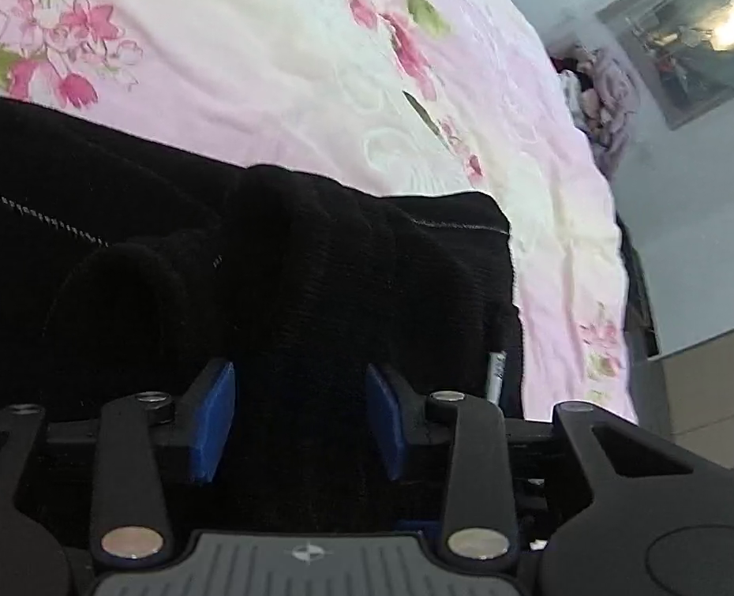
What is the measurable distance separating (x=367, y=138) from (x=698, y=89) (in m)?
2.45

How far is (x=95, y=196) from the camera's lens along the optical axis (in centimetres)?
21.0

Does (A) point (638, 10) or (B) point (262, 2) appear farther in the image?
(A) point (638, 10)

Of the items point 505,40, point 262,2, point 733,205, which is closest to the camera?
point 262,2

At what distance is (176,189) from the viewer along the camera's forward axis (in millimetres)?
244

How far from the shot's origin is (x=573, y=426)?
0.300 ft

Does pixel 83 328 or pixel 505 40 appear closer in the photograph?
pixel 83 328

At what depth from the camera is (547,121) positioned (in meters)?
0.67

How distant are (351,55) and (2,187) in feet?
0.96

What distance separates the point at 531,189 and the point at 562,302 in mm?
117

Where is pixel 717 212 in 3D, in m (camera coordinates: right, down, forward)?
(1.916, -0.402, 2.754)

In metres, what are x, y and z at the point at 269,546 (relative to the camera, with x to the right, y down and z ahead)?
(-0.011, 0.029, 0.063)

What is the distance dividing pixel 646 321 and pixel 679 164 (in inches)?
32.71

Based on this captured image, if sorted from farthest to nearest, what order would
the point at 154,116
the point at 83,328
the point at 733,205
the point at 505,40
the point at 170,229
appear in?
the point at 733,205 > the point at 505,40 > the point at 154,116 > the point at 170,229 > the point at 83,328

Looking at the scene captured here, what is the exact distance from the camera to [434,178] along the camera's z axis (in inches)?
17.24

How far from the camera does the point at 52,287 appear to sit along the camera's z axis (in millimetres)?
185

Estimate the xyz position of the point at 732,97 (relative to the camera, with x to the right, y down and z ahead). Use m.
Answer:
(1.683, -0.840, 2.174)

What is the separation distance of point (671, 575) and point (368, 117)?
1.243ft

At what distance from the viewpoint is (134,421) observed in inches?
3.47

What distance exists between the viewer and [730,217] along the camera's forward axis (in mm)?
2709

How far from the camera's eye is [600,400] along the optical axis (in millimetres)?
548

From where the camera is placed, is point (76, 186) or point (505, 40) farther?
point (505, 40)

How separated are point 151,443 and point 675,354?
3.32 metres
